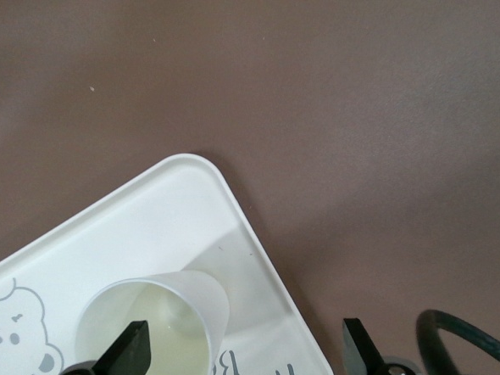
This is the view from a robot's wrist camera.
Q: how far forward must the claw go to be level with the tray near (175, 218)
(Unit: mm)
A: 95 mm.
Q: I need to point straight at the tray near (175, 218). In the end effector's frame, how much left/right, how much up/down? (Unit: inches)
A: 2.3 in left, 1.5 in up.
